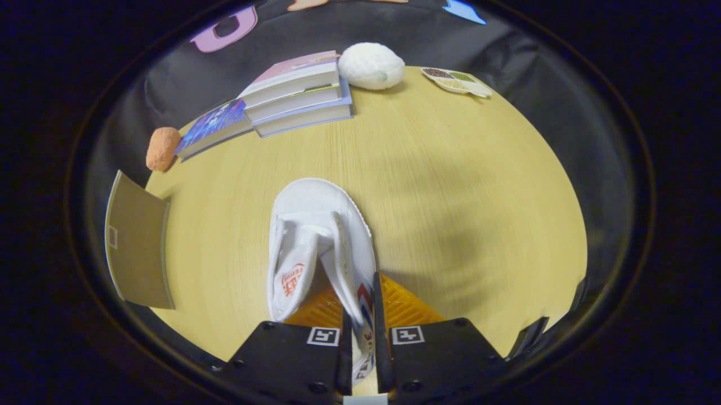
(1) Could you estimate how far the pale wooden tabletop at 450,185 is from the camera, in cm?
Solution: That's 20.3 cm.
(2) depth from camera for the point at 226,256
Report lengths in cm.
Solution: Around 18.3 cm.
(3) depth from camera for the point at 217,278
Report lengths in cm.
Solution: Roughly 16.9 cm from the viewpoint.
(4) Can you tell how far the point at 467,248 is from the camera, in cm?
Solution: 17.2 cm from the camera.
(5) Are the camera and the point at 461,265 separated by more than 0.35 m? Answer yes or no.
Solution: no
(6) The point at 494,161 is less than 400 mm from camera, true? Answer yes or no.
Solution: yes
